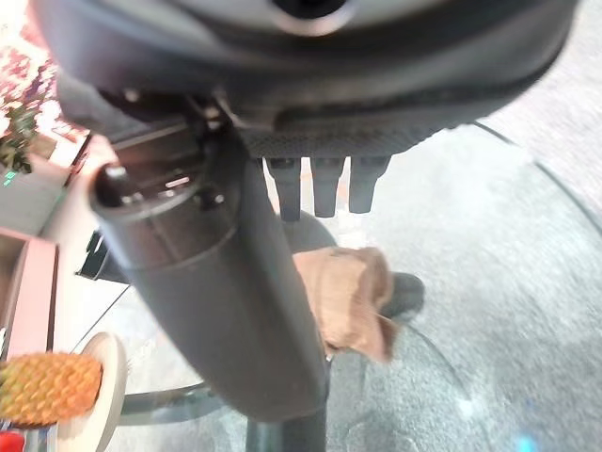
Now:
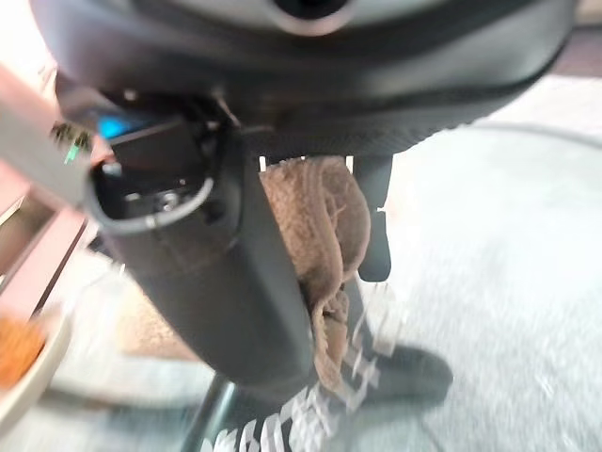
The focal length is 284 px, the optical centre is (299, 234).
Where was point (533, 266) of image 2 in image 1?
[471, 181]
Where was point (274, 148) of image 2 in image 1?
on the gripper
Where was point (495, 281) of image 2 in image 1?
[444, 201]
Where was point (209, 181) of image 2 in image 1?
moved
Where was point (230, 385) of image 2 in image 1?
hidden
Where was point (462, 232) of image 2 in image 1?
[412, 165]
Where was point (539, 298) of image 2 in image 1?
[479, 207]
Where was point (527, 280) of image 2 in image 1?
[468, 194]
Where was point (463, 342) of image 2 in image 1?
[428, 257]
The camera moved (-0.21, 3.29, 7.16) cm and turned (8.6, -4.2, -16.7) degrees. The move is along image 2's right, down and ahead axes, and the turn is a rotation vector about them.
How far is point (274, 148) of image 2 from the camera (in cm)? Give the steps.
Same point in image 1: it moves with the camera, so can't triangulate
Depth: about 6.6 cm
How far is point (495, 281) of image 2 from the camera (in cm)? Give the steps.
Same point in image 1: (444, 201)
Lens distortion: small
Without the rotation = (444, 201) rotated by (-8.6, 4.2, 16.7) degrees = (469, 291)
Shift in x = 469 - 495 = -26 px
Pixels from centre = 469 - 299 = 170 px
Depth = (focal length * move right - pixels from centre * move ahead) / shift = (284 * (-0.21) - 170 * 7.16) / (-26) = (-59.64 - 1217.2) / (-26) = -1276.84 / (-26) = 49.1 cm
